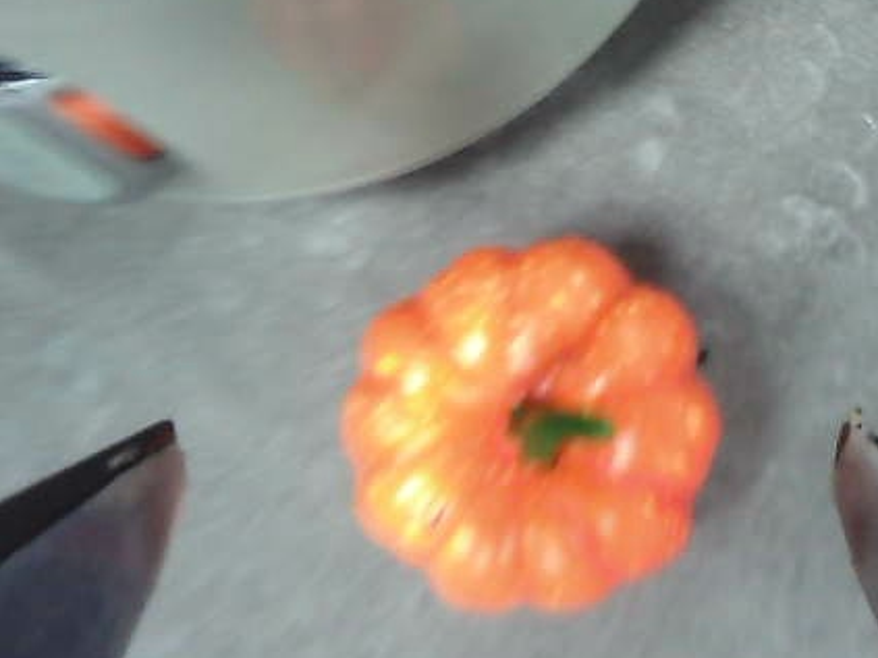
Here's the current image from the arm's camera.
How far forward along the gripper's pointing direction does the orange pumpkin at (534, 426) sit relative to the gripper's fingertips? 5.1 cm from the fingertips.
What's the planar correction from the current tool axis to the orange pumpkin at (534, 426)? It's 0.5 cm right and 2.7 cm down in the gripper's frame.
